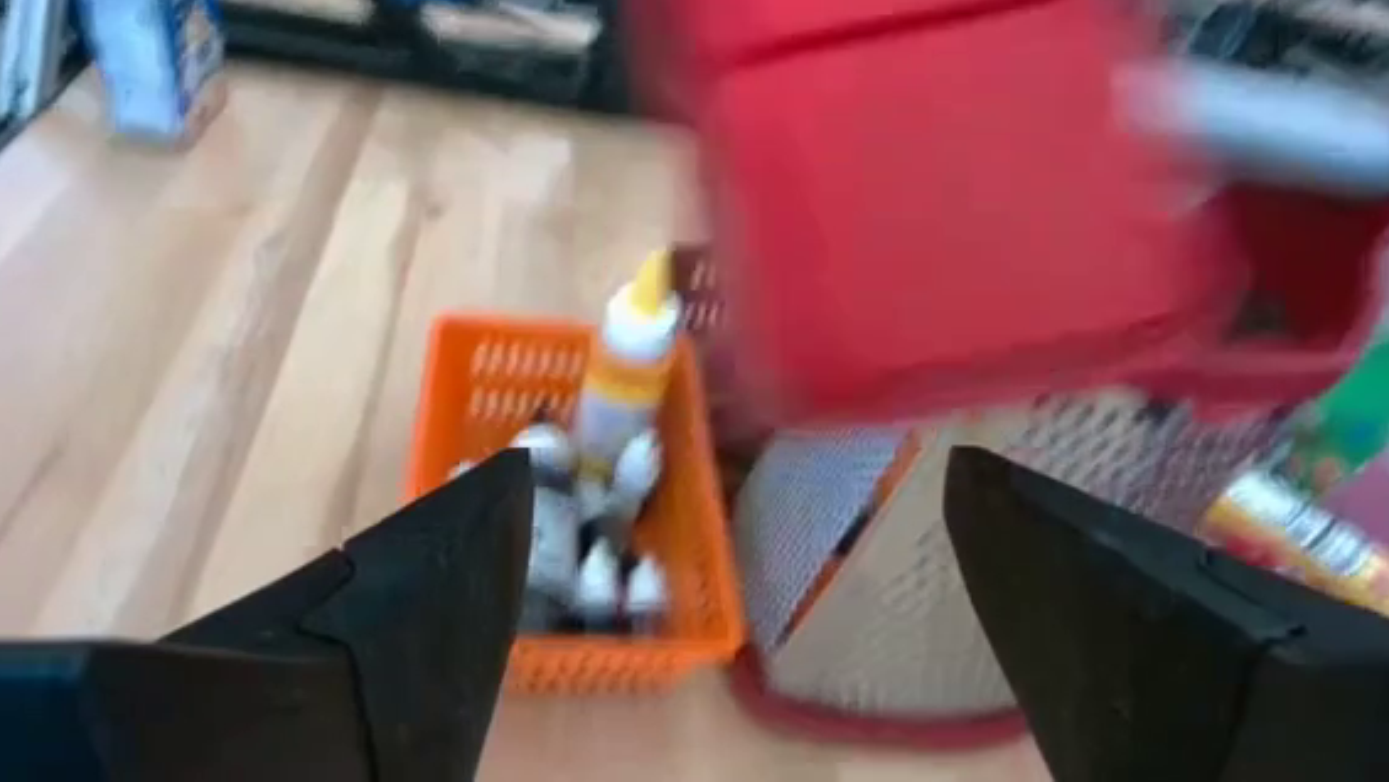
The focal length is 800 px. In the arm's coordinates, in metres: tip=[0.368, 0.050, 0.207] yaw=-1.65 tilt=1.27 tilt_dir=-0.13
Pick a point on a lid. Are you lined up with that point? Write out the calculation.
Lid: at (977, 129)
Going straight down, the gripper lands: below the image
Offset right in the image: about 0.014 m
Offset up in the image: about 0.006 m
Image right, in the arm's axes = (cos(yaw), sin(yaw)) = (cos(-1.65), sin(-1.65)) = (-0.079, -0.997)
Image up, in the arm's axes = (-sin(yaw), cos(yaw)) = (0.997, -0.079)
Move = offset right * image right + offset up * image up = 0.014 * (-0.079, -0.997) + 0.006 * (0.997, -0.079) = (0.005, -0.014) m
Target = tip + move = (0.368, 0.050) + (0.005, -0.014) = (0.373, 0.036) m
Distance to move = sqrt(0.005^2 + (-0.014)^2) = 0.015 m
Lined up (within 0.02 m)? 0.015 < 0.02, so yes
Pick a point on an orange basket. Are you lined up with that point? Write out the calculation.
Orange basket: at (505, 362)
Going straight down, the gripper lands: below the image
Offset right in the image: about -0.053 m
Offset up in the image: about 0.200 m
Image right, in the arm's axes = (cos(yaw), sin(yaw)) = (cos(-1.65), sin(-1.65)) = (-0.079, -0.997)
Image up, in the arm's axes = (-sin(yaw), cos(yaw)) = (0.997, -0.079)
Move = offset right * image right + offset up * image up = -0.053 * (-0.079, -0.997) + 0.200 * (0.997, -0.079) = (0.204, 0.037) m
Target = tip + move = (0.368, 0.050) + (0.204, 0.037) = (0.572, 0.087) m
Distance to move = sqrt(0.204^2 + 0.037^2) = 0.207 m
Lined up (within 0.02 m)? 0.207 >= 0.02, so no
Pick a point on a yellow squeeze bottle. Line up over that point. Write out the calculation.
Yellow squeeze bottle: at (620, 389)
Going straight down, the gripper lands: below the image
Offset right in the image: about -0.003 m
Offset up in the image: about 0.163 m
Image right, in the arm's axes = (cos(yaw), sin(yaw)) = (cos(-1.65), sin(-1.65)) = (-0.079, -0.997)
Image up, in the arm's axes = (-sin(yaw), cos(yaw)) = (0.997, -0.079)
Move = offset right * image right + offset up * image up = -0.003 * (-0.079, -0.997) + 0.163 * (0.997, -0.079) = (0.163, -0.010) m
Target = tip + move = (0.368, 0.050) + (0.163, -0.010) = (0.531, 0.040) m
Distance to move = sqrt(0.163^2 + (-0.010)^2) = 0.163 m
Lined up before the move (within 0.02 m)? 0.163 >= 0.02, so no
